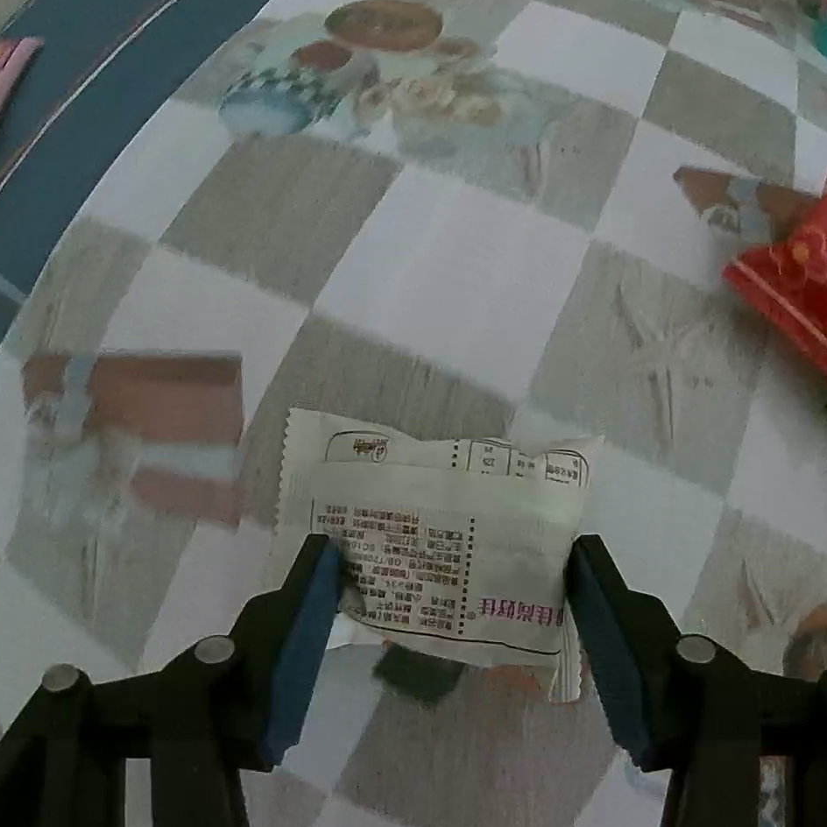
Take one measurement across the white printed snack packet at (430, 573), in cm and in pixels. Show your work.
Actual span ≈ 5.0 cm
Endpoints: (422, 653), (445, 439)
Span in the image = √((445 - 422)² + (653 - 439)²) = 215 px
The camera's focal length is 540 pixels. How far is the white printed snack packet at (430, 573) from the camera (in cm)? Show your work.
Distance = focal length · actual span / span in the image = 540 · 5.0 / 215 = 12.6 cm
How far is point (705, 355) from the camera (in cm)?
14.8
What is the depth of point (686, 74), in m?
0.18
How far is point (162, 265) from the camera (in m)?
0.16
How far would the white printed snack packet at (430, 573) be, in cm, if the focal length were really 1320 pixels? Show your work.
Distance = focal length · actual span / span in the image = 1320 · 5.0 / 215 = 30.7 cm
